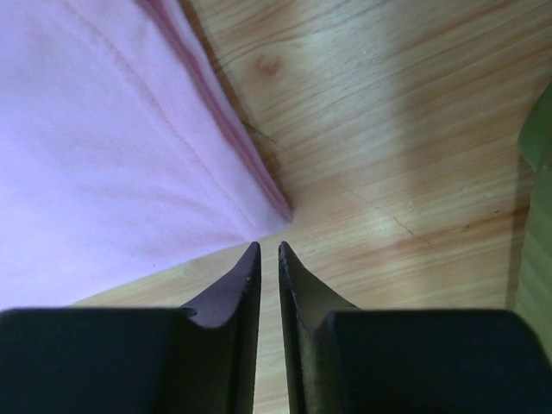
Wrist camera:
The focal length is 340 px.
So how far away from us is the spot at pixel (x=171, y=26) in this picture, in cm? 11.2
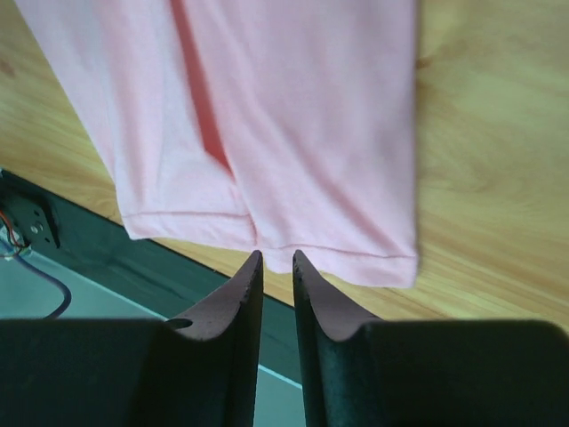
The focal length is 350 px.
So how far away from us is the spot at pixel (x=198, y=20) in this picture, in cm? 16.5
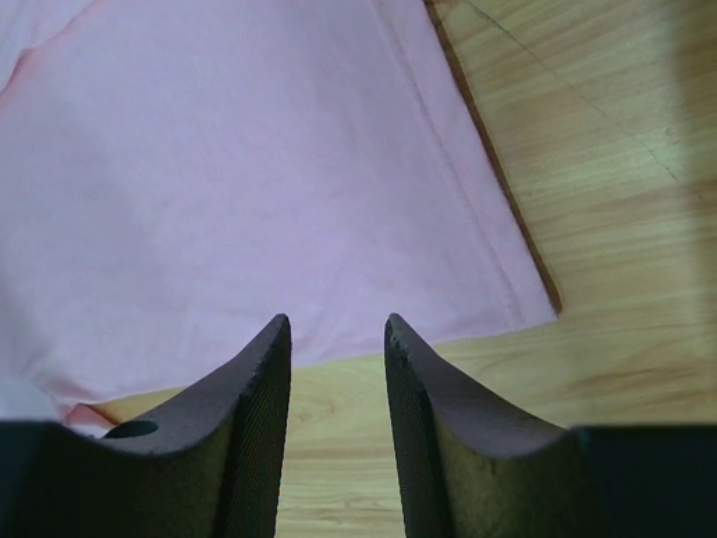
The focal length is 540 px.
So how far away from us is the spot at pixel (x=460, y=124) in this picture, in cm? 23.9
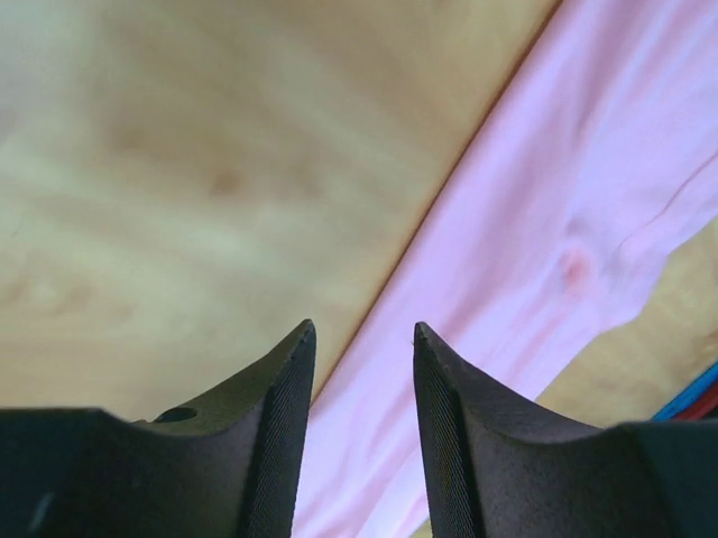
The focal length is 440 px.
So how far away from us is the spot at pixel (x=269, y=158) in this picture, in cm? 15.5
